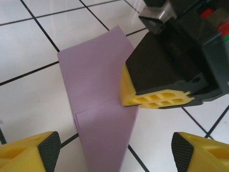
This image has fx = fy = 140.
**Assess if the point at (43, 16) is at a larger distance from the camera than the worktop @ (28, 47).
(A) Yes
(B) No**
A

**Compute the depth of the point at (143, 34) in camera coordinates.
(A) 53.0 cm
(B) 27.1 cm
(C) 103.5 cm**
B

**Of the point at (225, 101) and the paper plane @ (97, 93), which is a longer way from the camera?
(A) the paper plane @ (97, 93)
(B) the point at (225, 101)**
B

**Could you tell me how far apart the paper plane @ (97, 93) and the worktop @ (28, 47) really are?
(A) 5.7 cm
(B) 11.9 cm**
B

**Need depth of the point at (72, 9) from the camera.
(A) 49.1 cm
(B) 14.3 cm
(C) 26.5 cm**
C

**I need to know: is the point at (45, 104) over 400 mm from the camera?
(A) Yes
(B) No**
B

